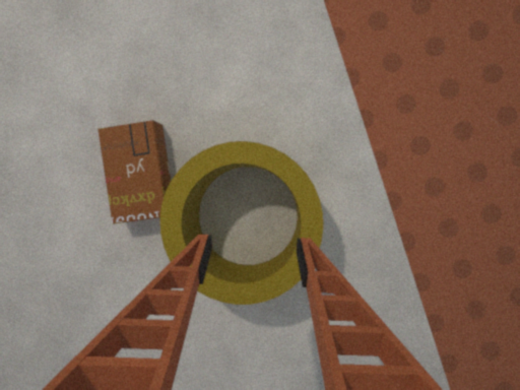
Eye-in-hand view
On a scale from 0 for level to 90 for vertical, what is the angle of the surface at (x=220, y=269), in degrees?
90 deg.

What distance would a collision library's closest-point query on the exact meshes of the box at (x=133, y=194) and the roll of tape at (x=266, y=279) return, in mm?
5 millimeters.

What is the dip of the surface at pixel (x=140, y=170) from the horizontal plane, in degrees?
0 deg.

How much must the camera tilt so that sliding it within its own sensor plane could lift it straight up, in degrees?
86 deg.

